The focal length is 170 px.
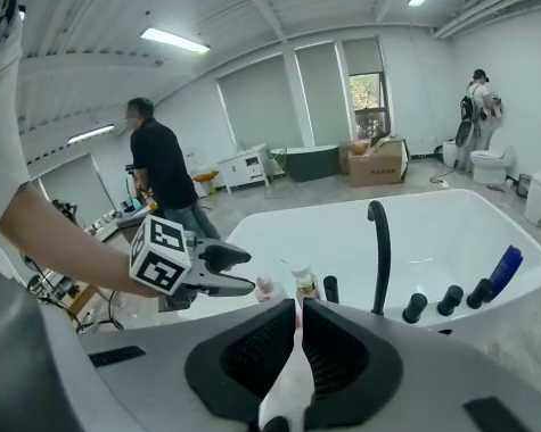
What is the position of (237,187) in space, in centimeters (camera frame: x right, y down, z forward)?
(-78.3, -67.7, 404.6)

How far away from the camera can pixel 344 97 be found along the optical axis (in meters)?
2.764

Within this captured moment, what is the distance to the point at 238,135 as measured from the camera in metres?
3.684

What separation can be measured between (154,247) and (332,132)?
375.0cm

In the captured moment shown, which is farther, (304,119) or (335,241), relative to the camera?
(304,119)

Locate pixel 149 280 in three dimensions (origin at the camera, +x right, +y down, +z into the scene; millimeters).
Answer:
(-169, 88, 214)

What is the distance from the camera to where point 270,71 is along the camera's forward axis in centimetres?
283.0

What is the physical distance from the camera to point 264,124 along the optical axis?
342.3 cm

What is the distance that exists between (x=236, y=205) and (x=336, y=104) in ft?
9.167

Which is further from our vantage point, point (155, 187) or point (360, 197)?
point (360, 197)

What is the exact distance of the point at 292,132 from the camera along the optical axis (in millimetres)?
3364

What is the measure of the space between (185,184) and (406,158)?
2596mm

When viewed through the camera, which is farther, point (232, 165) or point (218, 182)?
point (218, 182)

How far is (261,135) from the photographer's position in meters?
3.561

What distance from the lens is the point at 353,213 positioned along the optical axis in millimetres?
897

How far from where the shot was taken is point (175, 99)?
11.333ft

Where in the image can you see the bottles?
(304, 283)

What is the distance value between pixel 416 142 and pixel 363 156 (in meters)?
1.852
